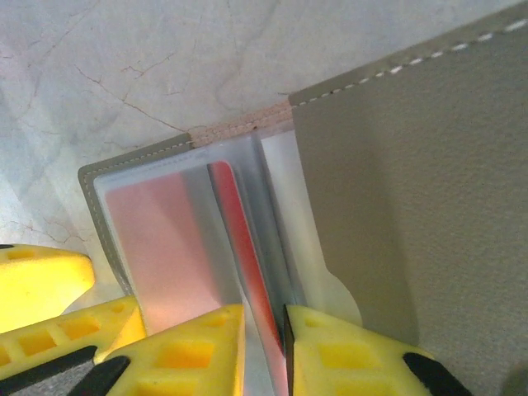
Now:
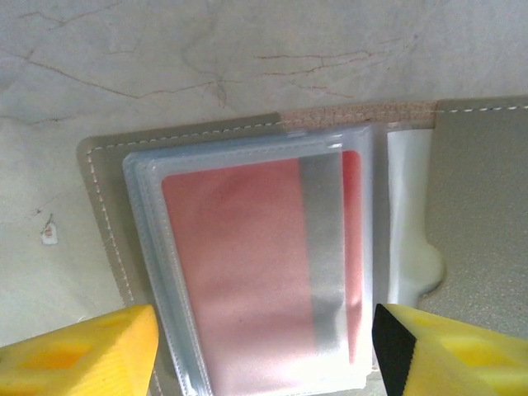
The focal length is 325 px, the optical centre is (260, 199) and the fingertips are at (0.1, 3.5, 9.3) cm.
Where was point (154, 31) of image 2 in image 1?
[197, 74]
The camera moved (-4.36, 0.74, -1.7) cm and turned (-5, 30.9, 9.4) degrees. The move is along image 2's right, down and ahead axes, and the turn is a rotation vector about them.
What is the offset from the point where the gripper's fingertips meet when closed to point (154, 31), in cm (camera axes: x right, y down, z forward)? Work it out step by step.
In image 1: (197, 74)
Lens distortion: small
With the camera's turn undone = (197, 74) rotated by (5, -30.9, -9.4) degrees = (-76, 23)
Disparity in x = -76 - 154 = -230 px
Pixels from centre = -76 - 260 = -336 px
Depth = (focal length * move right - pixels from centre * move ahead) / disparity = (325 * (-4.36) - (-336) * (-1.7)) / (-230) = (-1417 - 571.2) / (-230) = -1988.2 / (-230) = 8.6 cm
Right of the camera = (x - centre x) * depth / focal length = (154 - 260) * 8.6 / 325 = -2.8 cm
Down from the camera = (y - centre y) * depth / focal length = (31 - 199) * 8.6 / 325 = -4.4 cm
From the fingertips = (right, down, depth) - fingertips = (-2.8, -4.4, 8.6) - (0.1, 3.5, 9.3) = (-2.9, -7.9, -0.7) cm
If I closed now, would that point be between the fingertips? no
